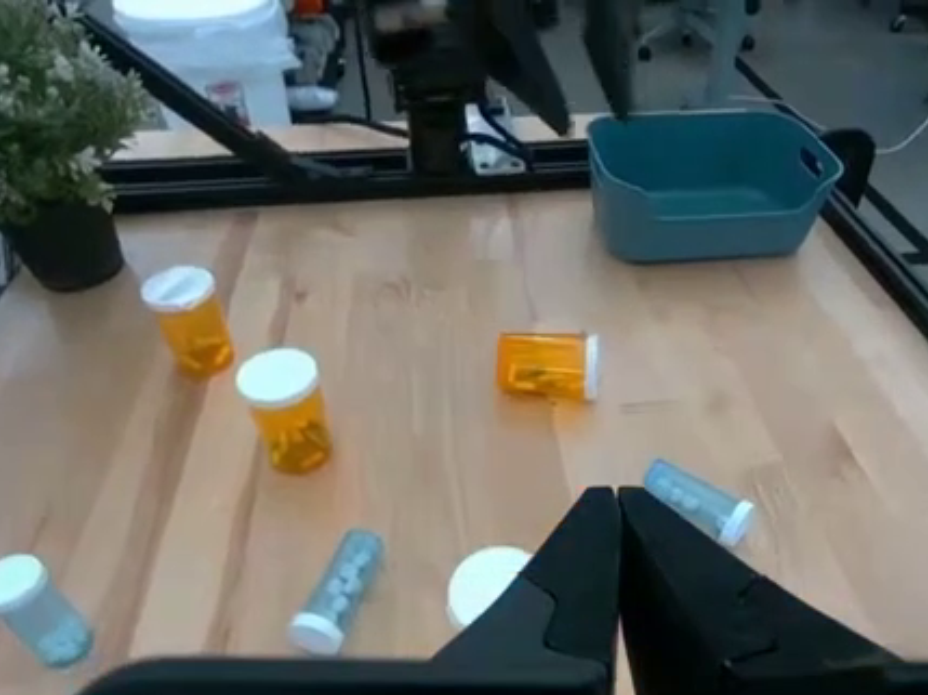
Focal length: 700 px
(1) If a wiper moved rightward across the whole photo, which would it pass later, the round white cap at pixel (494, 564) or the small pale blue bottle at pixel (18, 596)?
A. the round white cap B. the small pale blue bottle
Solution: A
(2) Pushed sideways the short way to the frame's border, which border does the grey bin at pixel (710, 180) hit, left or right?
A. left B. right
Solution: B
(3) After setting the jaws for the grey bin at pixel (710, 180) and then reaching for the small pale blue bottle at pixel (18, 596), is the jaw gap too wide or too narrow?
A. too narrow B. too wide
Solution: B
(4) Set down on a tray, which would leave less free space on it, the small pale blue bottle at pixel (18, 596) or the grey bin at pixel (710, 180)?
A. the grey bin B. the small pale blue bottle
Solution: A
(5) If the gripper drifted off the round white cap at pixel (494, 564) and ended up over the small pale blue bottle at pixel (18, 596), which way did it drift, left or right?
A. left B. right
Solution: A
